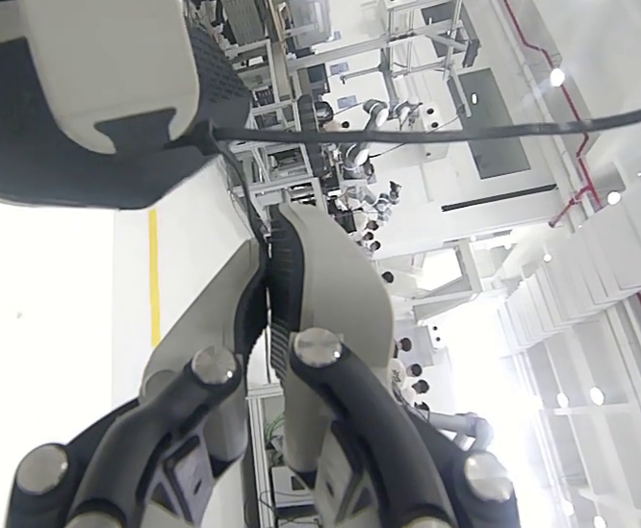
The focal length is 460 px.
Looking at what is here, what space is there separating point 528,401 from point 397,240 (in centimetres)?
304.0

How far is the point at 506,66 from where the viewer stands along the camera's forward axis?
6511 millimetres

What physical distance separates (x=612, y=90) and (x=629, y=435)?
4068 mm

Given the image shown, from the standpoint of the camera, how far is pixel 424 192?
21.721ft

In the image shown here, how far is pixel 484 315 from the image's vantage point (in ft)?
23.762

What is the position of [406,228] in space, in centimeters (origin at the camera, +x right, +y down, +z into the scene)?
(124.6, -50.9, 658.2)

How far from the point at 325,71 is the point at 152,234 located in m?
3.401

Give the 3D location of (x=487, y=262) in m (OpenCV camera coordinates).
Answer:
(2.505, -0.053, 7.212)

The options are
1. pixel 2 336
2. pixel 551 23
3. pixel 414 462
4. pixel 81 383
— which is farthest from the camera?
pixel 551 23

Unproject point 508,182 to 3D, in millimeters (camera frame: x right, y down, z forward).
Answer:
(2646, -1153, 6742)

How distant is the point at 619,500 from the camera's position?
6367 mm

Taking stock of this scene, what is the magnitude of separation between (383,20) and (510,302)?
14.423ft

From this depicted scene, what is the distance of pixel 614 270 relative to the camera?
5.274 meters

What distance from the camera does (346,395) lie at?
8.6cm

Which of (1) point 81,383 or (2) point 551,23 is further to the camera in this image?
(2) point 551,23

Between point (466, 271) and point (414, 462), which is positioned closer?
point (414, 462)

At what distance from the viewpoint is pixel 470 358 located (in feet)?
23.526

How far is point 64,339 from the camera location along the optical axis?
20.64 inches

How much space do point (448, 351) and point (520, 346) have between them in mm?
1052

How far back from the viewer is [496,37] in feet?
21.634

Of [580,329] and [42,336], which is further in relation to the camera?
[580,329]

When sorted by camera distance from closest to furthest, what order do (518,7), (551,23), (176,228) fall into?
(176,228) → (551,23) → (518,7)

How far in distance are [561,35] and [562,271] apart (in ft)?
9.355
